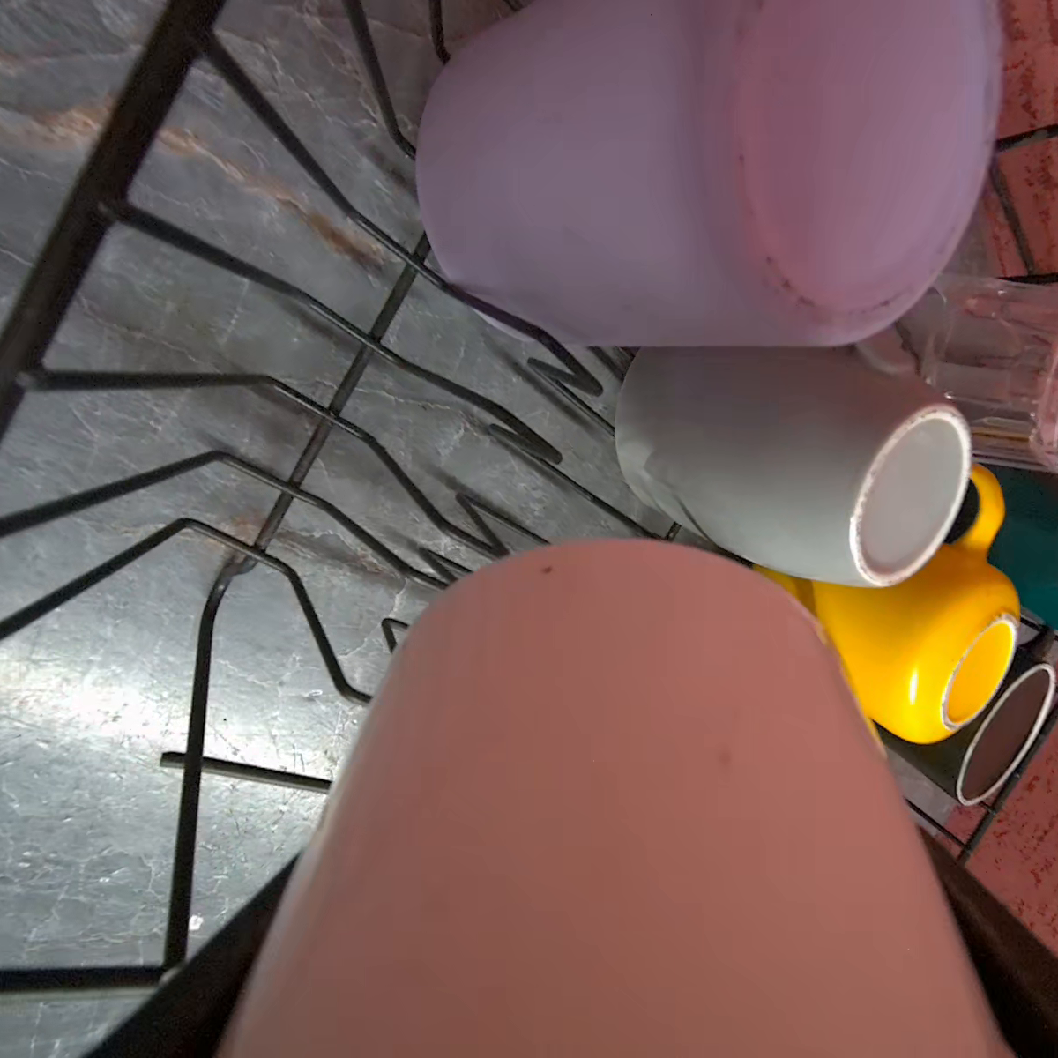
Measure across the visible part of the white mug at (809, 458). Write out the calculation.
Physical span ≈ 11.7 cm
Edge pixels: (622, 389), (955, 512)
Span in pixels = √((955 - 622)² + (512 - 389)²) = 355 px
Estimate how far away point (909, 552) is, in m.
0.182
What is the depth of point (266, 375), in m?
0.195
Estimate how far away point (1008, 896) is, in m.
0.630
